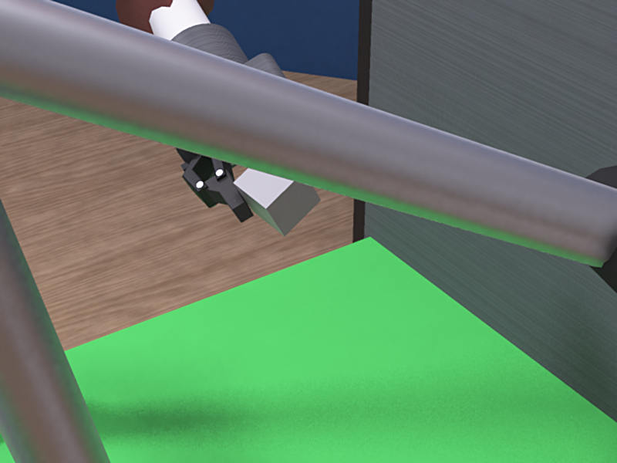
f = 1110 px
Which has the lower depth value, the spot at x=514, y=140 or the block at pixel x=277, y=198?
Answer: the block at pixel x=277, y=198
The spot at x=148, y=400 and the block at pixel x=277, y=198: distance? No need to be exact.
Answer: 0.46 metres
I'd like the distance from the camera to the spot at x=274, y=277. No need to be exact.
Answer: 1.26 metres
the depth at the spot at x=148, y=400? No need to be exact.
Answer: 1.09 metres
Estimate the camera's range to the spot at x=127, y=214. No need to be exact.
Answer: 2.91 metres
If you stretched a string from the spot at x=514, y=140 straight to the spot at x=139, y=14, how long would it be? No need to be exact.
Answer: 0.40 metres
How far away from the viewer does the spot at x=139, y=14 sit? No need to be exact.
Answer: 0.83 metres
